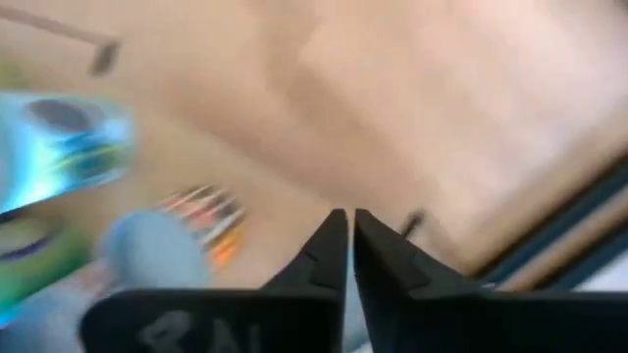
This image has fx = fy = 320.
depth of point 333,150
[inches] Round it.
14 in or so.

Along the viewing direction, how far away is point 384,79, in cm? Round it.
34 cm or so.

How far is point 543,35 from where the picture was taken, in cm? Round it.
About 31 cm.

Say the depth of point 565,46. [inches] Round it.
The camera is 12 in from point 565,46.

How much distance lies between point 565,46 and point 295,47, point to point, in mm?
It comes to 269 mm.

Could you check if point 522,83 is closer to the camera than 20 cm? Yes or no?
No

